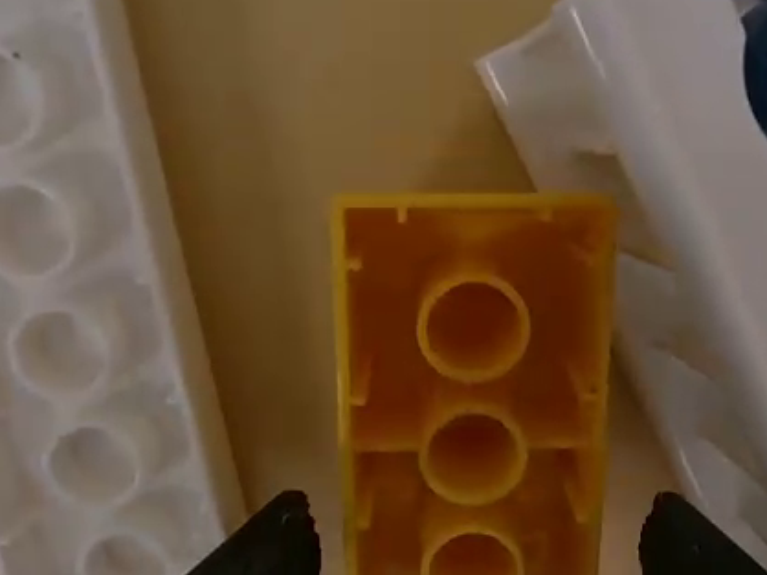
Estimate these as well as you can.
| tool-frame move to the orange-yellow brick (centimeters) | left 0.0 / up 1.4 / back 0.2 |
